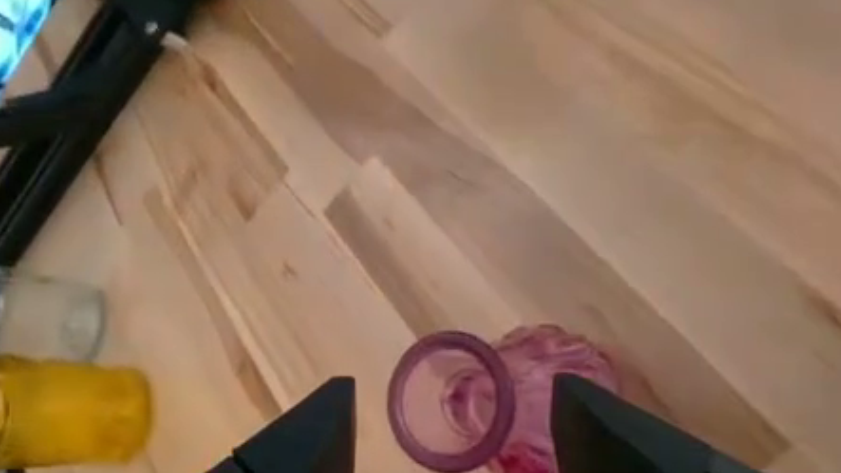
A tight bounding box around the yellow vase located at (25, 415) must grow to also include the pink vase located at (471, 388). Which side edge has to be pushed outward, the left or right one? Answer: Right.
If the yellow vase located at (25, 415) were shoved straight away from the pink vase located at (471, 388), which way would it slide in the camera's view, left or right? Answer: Left.
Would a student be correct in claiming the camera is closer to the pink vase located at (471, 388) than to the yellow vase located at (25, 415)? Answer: Yes.
